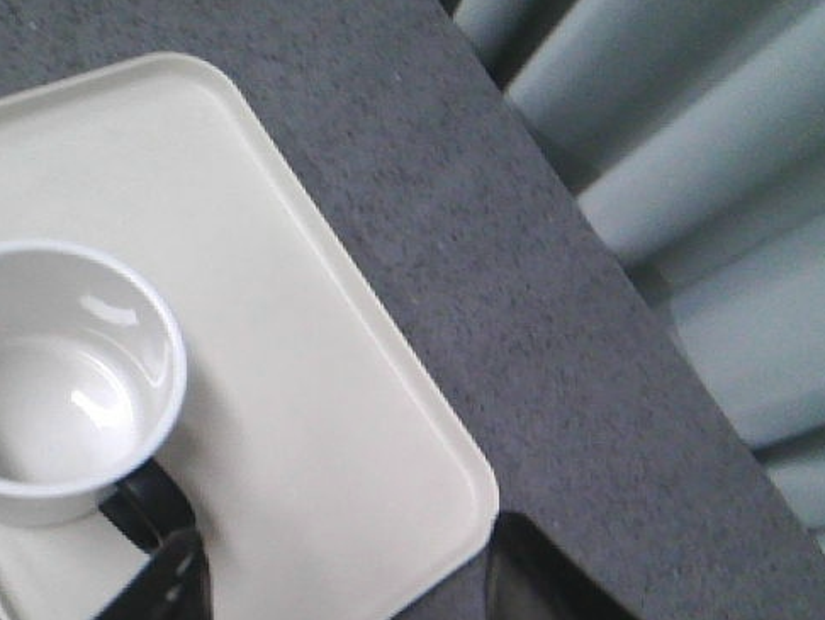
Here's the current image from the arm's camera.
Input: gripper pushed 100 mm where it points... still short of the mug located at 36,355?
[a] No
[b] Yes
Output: [b] Yes
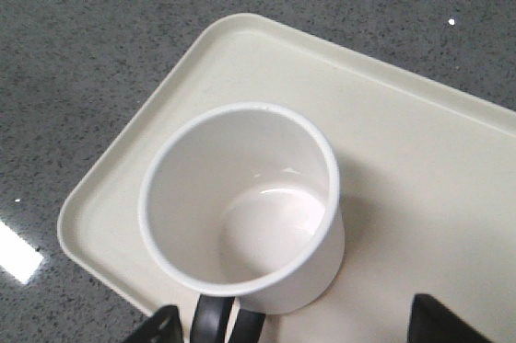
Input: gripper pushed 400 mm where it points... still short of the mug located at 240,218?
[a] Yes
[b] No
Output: [b] No
